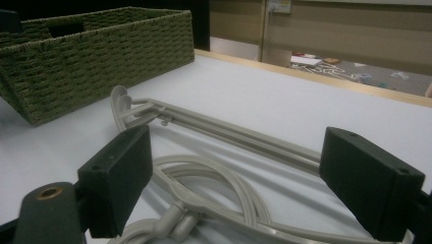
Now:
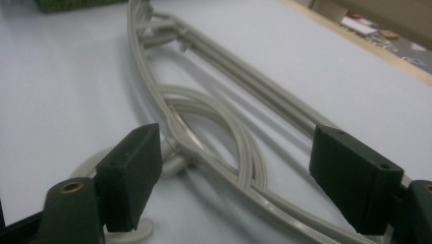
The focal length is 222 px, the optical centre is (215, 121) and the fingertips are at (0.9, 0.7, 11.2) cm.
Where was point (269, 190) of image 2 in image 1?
[274, 222]
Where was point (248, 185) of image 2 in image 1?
[254, 222]
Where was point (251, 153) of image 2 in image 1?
[249, 195]
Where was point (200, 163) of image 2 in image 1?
[207, 216]
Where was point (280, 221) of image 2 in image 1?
[291, 242]
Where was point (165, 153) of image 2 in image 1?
[176, 217]
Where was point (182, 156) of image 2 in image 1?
[191, 214]
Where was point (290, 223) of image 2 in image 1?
[301, 242]
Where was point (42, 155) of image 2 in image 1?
out of view
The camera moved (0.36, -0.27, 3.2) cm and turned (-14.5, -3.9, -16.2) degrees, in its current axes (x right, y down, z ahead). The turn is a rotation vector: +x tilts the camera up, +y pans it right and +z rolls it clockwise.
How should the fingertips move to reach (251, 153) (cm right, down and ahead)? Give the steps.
Same point in image 1: (249, 195)
Lens distortion: small
Corrected for the turn = (249, 195) rotated by (14.5, 3.9, 16.2) degrees = (249, 146)
Parallax in y = 146 - 153 = -7 px, too small to triangulate
Estimated depth ~ 18.8 cm
Right of the camera = (x - centre x) * depth / focal length = (251 - 215) * 18.8 / 222 = 3.0 cm
Down from the camera = (y - centre y) * depth / focal length = (153 - 121) * 18.8 / 222 = 2.7 cm
From the fingertips = (right, down, depth) - fingertips = (3.0, 2.7, 18.8) - (0.9, 0.7, 11.2) = (2.1, 2.0, 7.6) cm
Is that point where the fingertips would close? no
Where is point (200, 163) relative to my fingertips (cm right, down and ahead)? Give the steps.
Same point in image 1: (207, 216)
Lens distortion: small, but the point shifts too little to triangulate reliably
Estimated depth ~ 18.2 cm
Right of the camera = (x - centre x) * depth / focal length = (200 - 215) * 18.2 / 222 = -1.2 cm
Down from the camera = (y - centre y) * depth / focal length = (163 - 121) * 18.2 / 222 = 3.4 cm
From the fingertips = (right, down, depth) - fingertips = (-1.2, 3.4, 18.2) - (0.9, 0.7, 11.2) = (-2.1, 2.7, 7.0) cm
Is that point where the fingertips would close? no
